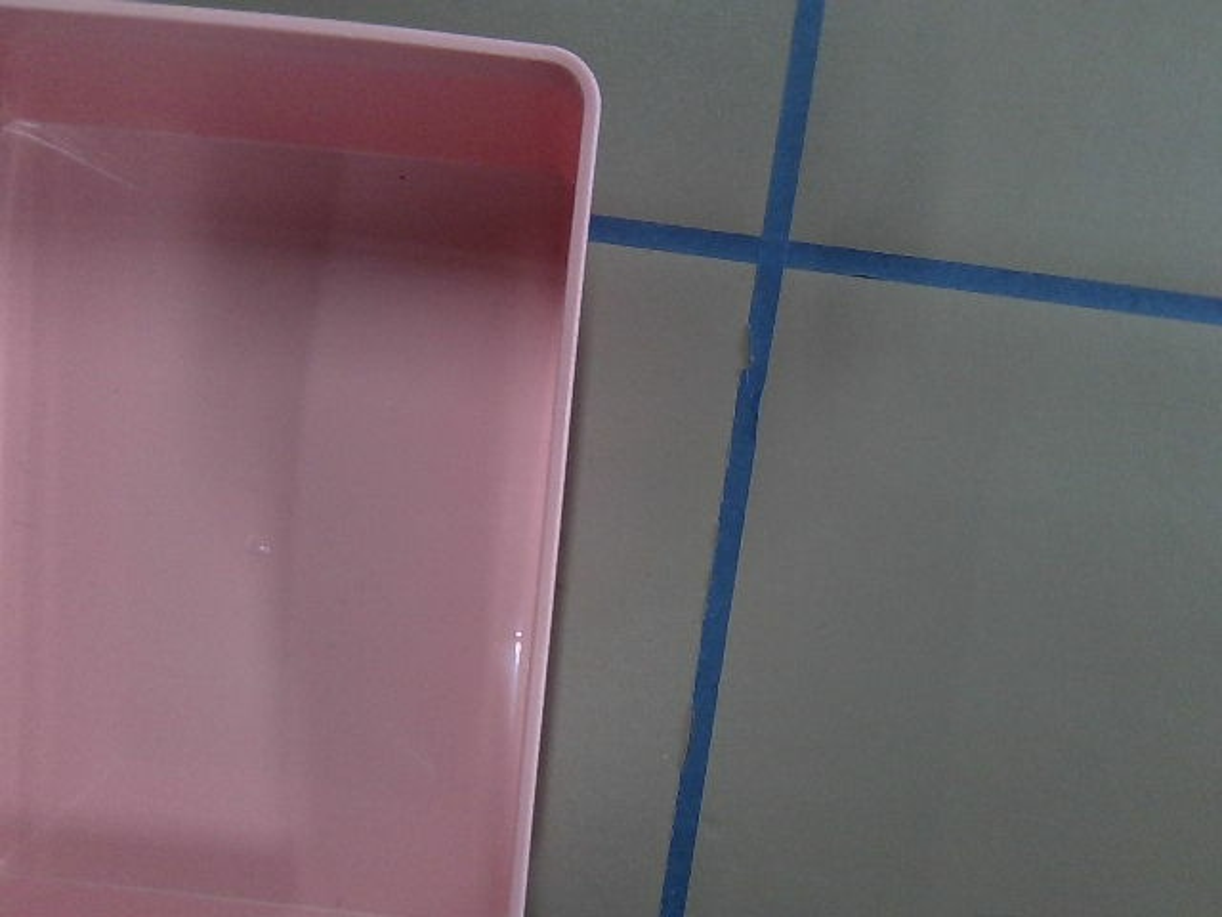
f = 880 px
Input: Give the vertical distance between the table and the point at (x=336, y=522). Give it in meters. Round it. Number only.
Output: 0.00
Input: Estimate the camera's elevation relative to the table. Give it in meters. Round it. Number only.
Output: 0.34
